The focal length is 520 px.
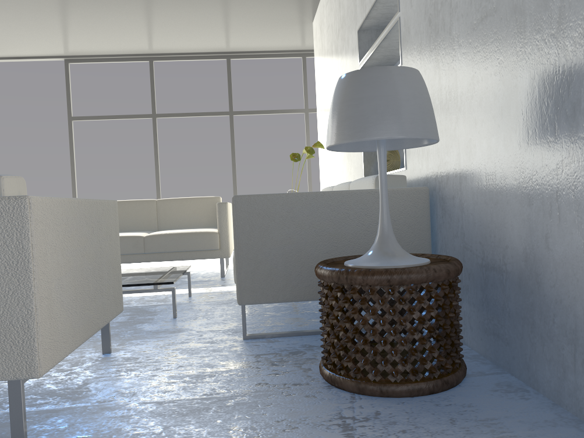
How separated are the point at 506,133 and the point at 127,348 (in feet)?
5.24

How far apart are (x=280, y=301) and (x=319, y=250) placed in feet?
0.84

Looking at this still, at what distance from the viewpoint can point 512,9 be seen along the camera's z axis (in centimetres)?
144

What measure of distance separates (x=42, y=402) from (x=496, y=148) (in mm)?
1549

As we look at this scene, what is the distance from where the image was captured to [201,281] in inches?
154

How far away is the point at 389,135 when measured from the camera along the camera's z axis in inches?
56.5

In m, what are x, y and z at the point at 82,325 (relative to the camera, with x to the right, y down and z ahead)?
(-0.62, 0.32, 1.53)

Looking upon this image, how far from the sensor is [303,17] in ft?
17.7

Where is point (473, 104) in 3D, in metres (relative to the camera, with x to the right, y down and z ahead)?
(0.60, -0.38, 1.72)

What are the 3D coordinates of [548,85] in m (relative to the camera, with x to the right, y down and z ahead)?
(0.64, -0.33, 1.28)

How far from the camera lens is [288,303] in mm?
2837

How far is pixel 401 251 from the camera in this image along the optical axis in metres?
1.58

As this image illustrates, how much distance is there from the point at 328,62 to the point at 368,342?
3694mm

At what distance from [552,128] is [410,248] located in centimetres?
91

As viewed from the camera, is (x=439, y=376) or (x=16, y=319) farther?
(x=439, y=376)

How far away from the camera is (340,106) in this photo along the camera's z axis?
152cm

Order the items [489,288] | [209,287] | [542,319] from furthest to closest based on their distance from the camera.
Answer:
[209,287]
[489,288]
[542,319]

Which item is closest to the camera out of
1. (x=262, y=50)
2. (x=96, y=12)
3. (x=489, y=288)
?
(x=489, y=288)

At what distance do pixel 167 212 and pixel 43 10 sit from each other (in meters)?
2.32

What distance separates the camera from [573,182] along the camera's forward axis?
3.95 feet

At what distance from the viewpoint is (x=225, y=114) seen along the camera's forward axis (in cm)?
653

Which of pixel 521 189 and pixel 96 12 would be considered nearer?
pixel 521 189
